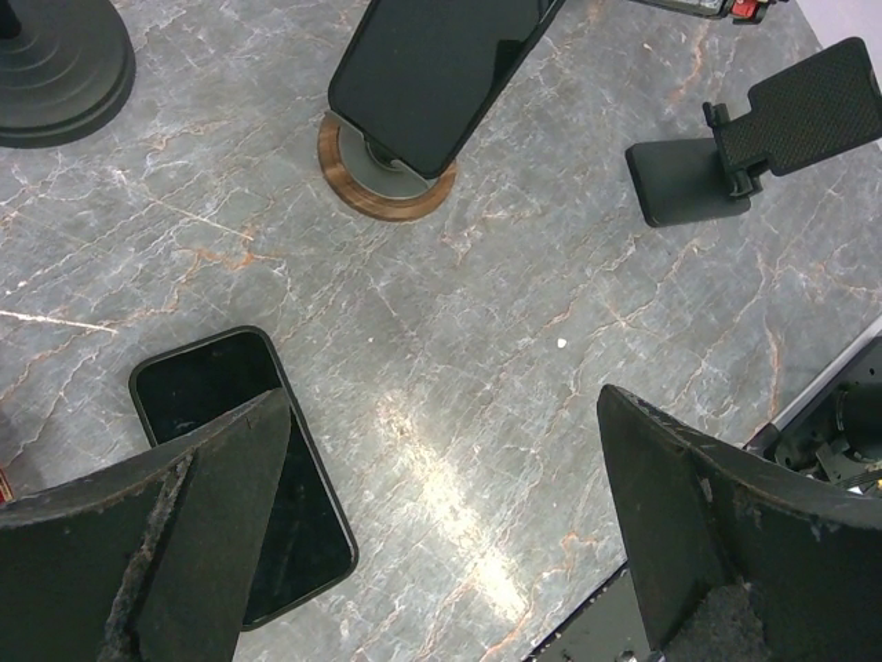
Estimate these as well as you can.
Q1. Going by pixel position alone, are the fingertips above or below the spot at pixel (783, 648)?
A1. Above

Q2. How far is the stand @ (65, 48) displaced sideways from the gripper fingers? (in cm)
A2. Left: 20.4 cm

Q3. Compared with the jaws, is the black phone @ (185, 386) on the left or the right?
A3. Left

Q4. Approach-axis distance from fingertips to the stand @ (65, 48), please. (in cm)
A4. 22.0 cm

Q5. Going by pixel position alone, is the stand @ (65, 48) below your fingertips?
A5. No

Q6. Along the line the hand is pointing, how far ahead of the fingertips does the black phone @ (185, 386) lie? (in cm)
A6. 7.9 cm

